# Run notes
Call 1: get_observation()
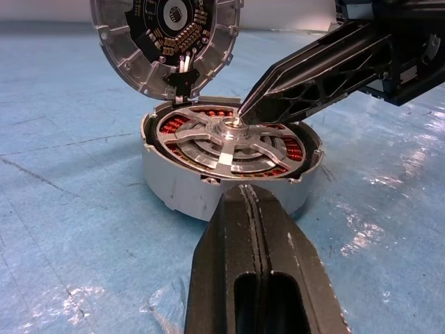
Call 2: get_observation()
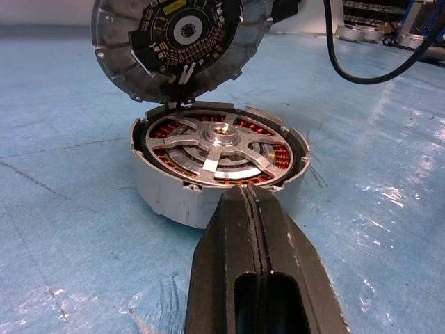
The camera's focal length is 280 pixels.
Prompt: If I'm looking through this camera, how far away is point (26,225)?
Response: 12.5 cm

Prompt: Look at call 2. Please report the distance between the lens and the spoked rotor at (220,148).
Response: 14.1 cm

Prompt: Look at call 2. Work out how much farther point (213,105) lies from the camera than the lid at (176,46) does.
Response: 3.5 cm

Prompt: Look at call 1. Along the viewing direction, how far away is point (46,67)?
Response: 28.2 cm

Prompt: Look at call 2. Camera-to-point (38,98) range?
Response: 23.5 cm

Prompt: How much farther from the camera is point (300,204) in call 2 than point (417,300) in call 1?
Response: 5.1 cm

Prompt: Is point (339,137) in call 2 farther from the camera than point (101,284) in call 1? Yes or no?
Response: yes

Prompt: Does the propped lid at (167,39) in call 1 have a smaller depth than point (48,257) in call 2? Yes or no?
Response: no

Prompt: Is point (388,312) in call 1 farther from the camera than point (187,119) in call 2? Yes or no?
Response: no

